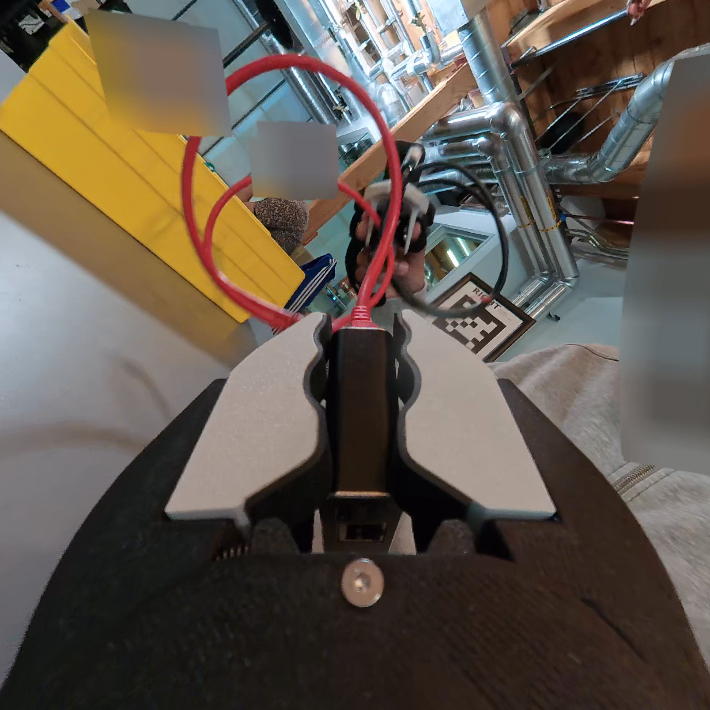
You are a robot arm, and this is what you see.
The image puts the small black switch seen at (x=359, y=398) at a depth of 10.6 centimetres.
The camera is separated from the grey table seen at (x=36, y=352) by 15.6 centimetres.
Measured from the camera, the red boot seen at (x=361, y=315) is 14.2 centimetres away.
